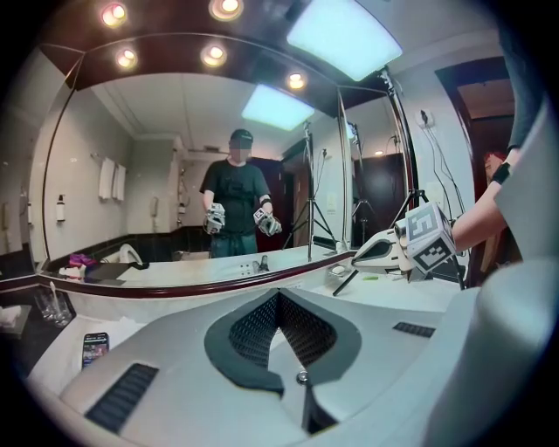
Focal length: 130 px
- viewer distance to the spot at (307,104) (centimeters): 67.9
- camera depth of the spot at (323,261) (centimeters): 53.9
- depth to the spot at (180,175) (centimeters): 179.1
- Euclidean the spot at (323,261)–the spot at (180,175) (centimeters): 233.9
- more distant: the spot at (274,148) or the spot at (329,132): spot at (274,148)
